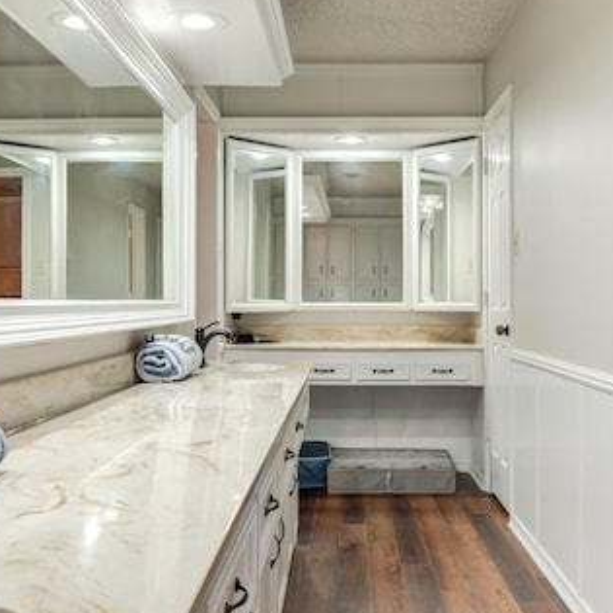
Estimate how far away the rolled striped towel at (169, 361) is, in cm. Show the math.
Edge pixels: (135, 357), (203, 357)
Actual size ≈ 24.7 cm
Apparent size = 203 − 135 = 68 px
Focal length ≈ 580 px
Depth = focal length × actual size / apparent size = 580 × 24.7 / 68 = 210.7 cm
